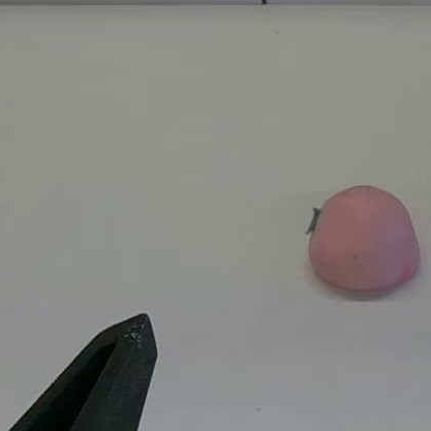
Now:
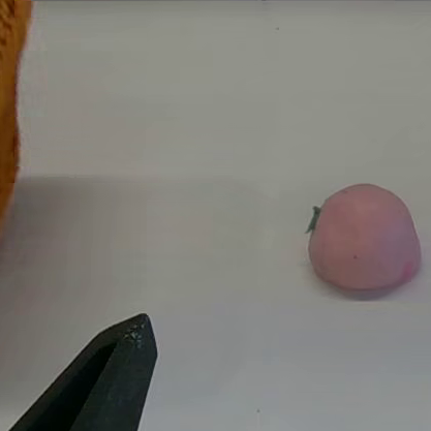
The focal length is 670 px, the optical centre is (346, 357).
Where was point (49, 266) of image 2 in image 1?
[49, 266]
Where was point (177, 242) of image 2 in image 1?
[177, 242]
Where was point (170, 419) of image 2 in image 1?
[169, 417]
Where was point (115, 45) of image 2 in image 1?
[115, 48]
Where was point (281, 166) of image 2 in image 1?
[281, 168]
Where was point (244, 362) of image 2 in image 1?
[243, 361]
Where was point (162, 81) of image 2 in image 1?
[163, 83]
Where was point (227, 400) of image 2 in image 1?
[227, 399]
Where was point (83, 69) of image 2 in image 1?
[83, 71]
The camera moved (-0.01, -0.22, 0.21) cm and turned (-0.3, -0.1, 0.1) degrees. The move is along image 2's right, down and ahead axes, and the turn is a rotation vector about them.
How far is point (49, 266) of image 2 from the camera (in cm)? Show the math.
In image 1: (49, 266)
Lens distortion: small
Without the rotation = (49, 266) rotated by (0.3, 0.1, -0.1) degrees = (50, 263)
Shift in y = 263 - 266 = -3 px, too small to triangulate
Depth by eye ≈ 43.2 cm
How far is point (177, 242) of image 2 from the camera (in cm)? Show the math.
In image 1: (177, 242)
Lens distortion: small
Without the rotation = (177, 242) rotated by (0.3, 0.1, -0.1) degrees = (178, 239)
Shift in y = 239 - 242 = -3 px, too small to triangulate
Depth by eye ≈ 44.5 cm
